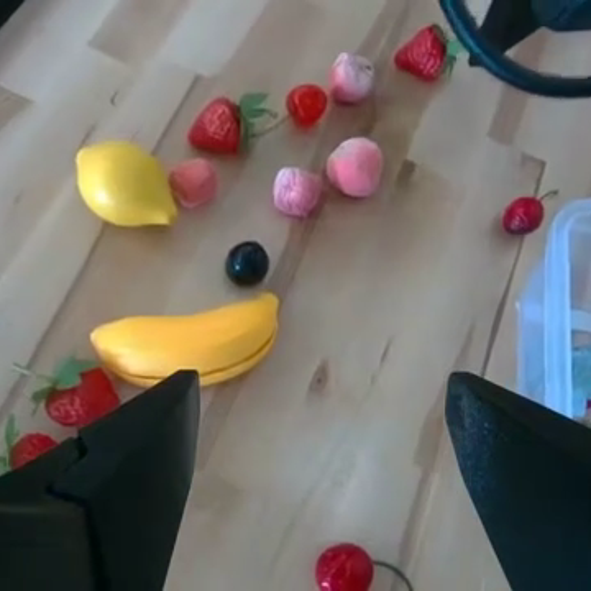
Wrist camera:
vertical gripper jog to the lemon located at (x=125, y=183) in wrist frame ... up by 0.7 in
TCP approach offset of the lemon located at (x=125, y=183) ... 7.1 in
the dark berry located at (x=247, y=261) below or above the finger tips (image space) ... above
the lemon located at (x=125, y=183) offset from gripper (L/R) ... left by 3.5 in
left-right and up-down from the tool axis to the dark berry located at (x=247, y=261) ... left by 1.1 in, down by 0.9 in
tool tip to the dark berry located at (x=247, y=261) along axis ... 7.0 in
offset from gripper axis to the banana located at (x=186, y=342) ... left by 2.1 in, down by 2.0 in
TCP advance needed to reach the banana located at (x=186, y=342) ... 5.3 in
